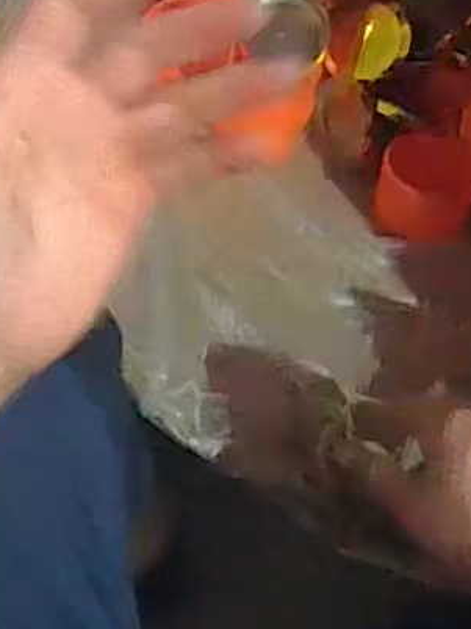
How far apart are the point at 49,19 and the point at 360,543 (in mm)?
397

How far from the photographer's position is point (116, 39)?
11.85 inches

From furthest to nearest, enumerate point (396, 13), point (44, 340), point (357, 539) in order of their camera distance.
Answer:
1. point (396, 13)
2. point (357, 539)
3. point (44, 340)

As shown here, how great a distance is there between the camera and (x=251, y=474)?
60.7 cm

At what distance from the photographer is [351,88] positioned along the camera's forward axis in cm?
83.4

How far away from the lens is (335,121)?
85.3 cm

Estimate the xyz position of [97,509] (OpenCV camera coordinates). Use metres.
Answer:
(-0.066, 0.092, 0.429)

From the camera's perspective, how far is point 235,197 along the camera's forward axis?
0.780m

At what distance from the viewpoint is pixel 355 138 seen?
83.1cm

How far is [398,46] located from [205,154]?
0.549m

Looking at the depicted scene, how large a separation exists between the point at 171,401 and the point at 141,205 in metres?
0.257

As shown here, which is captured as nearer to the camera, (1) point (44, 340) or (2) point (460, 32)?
(1) point (44, 340)

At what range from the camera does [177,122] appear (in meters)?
0.316

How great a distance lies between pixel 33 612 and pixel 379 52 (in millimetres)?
621

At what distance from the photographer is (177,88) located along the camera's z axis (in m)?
0.312

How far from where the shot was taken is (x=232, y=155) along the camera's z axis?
323 mm

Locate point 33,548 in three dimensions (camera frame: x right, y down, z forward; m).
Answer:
(-0.091, 0.105, 0.407)

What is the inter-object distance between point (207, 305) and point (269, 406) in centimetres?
8.4

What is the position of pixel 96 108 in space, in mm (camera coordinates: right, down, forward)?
(-48, -72, 301)

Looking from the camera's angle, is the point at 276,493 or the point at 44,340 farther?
the point at 276,493

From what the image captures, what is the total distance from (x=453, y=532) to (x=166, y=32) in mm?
268

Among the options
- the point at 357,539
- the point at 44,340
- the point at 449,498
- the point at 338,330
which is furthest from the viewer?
the point at 338,330

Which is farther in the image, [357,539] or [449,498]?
[357,539]
